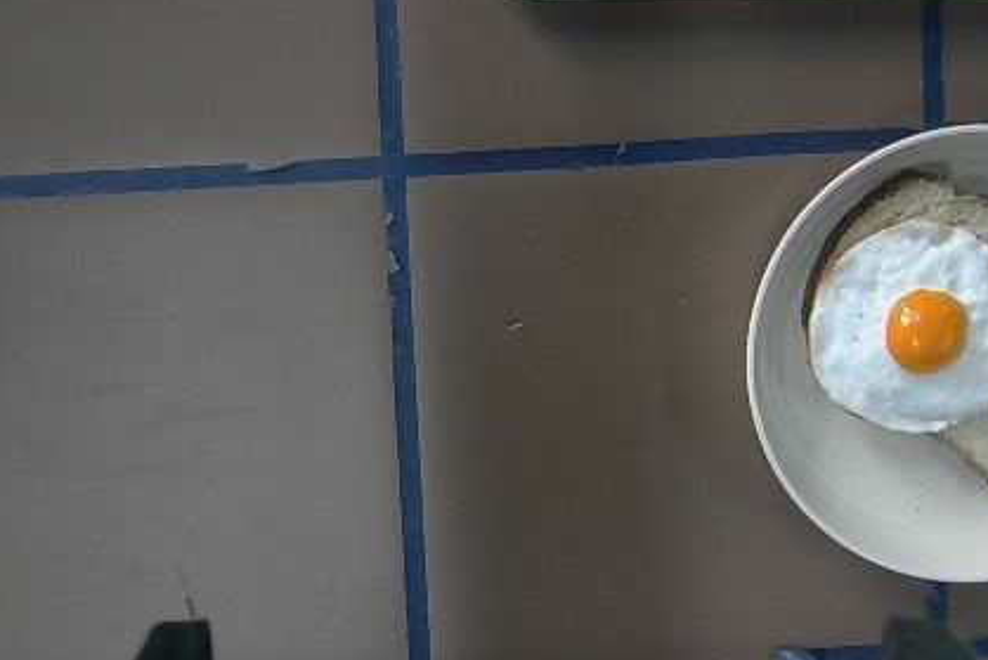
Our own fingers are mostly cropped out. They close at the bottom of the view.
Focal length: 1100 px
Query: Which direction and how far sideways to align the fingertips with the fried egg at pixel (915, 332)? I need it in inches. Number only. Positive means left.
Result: -7.0
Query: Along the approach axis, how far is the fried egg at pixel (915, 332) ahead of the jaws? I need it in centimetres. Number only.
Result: 29.9
